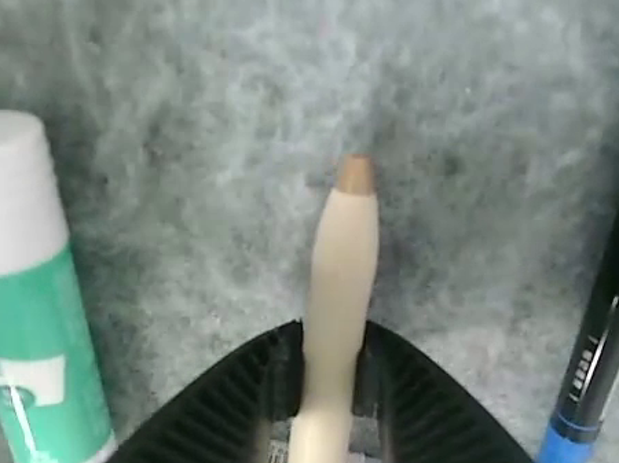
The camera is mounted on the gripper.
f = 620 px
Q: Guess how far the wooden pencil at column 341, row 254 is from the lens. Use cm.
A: Its depth is about 10.7 centimetres.
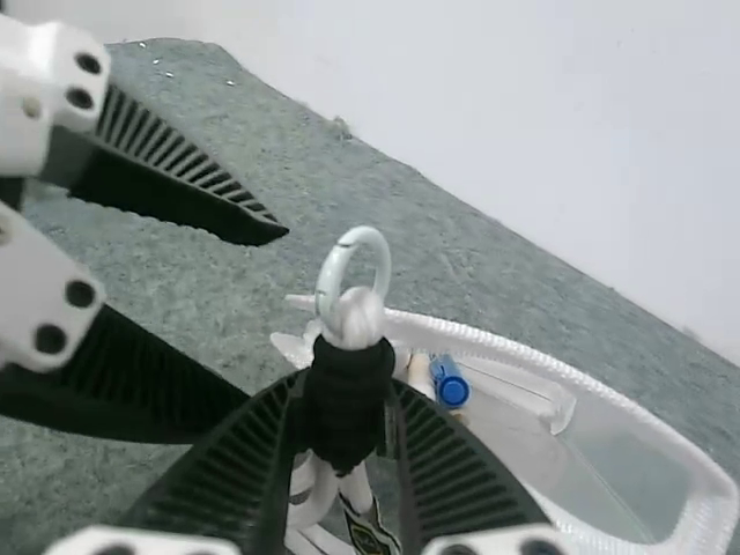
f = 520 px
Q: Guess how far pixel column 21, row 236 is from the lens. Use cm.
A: Its depth is about 9.7 centimetres.
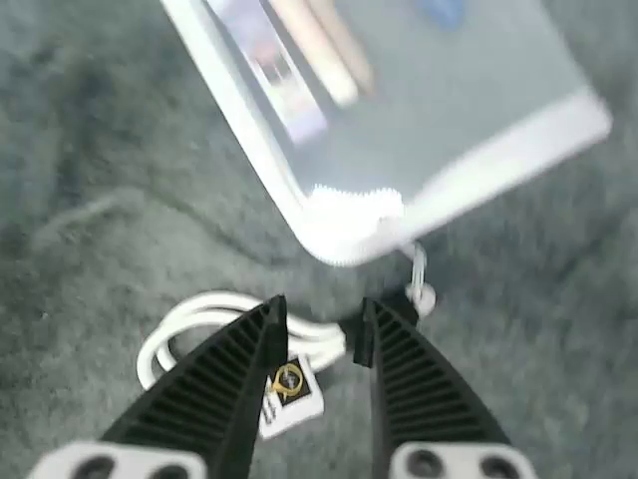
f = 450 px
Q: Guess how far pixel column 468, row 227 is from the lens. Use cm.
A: Its depth is about 19.8 centimetres.
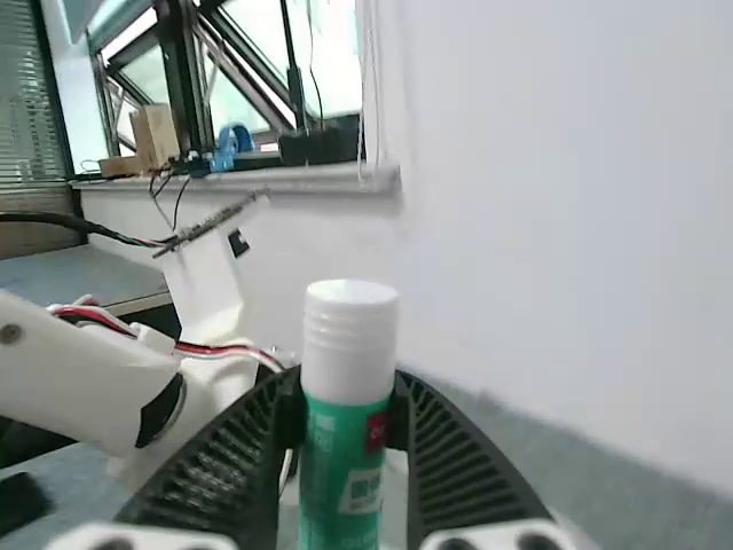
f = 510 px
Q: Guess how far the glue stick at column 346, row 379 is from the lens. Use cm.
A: Its depth is about 11.4 centimetres.
